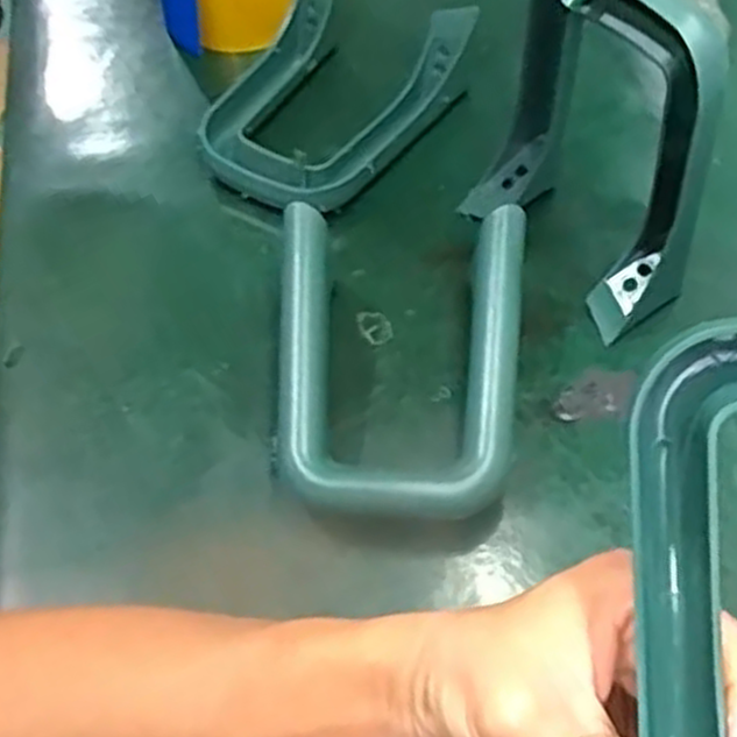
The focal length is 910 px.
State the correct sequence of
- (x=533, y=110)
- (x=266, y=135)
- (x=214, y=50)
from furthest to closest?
(x=214, y=50), (x=266, y=135), (x=533, y=110)

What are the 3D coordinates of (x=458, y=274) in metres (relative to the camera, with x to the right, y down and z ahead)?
(0.051, -0.053, 0.515)

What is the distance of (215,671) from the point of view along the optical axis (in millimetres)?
318

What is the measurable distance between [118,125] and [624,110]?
334 millimetres

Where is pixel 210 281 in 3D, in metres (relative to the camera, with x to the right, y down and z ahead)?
(-0.089, -0.049, 0.512)

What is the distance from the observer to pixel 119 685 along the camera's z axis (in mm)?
314

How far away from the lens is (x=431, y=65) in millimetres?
575

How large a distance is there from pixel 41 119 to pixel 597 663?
51.0 cm

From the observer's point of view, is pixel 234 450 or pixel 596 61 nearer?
pixel 234 450

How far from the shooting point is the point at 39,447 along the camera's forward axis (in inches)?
18.20

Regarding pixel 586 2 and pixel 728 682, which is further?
pixel 586 2

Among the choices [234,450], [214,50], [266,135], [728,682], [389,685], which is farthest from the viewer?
[214,50]

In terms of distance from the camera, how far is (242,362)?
48.2 centimetres

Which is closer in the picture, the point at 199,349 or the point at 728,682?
the point at 728,682

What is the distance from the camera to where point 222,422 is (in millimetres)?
459

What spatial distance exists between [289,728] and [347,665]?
3.0cm

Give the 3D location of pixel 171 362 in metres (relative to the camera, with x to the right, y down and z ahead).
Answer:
(-0.104, -0.003, 0.482)

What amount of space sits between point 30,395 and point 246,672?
0.757 feet

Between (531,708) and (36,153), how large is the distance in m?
0.48

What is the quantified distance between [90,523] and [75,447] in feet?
0.14

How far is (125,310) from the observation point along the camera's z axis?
50.7cm

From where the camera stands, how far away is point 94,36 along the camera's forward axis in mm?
656

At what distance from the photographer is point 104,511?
0.44m
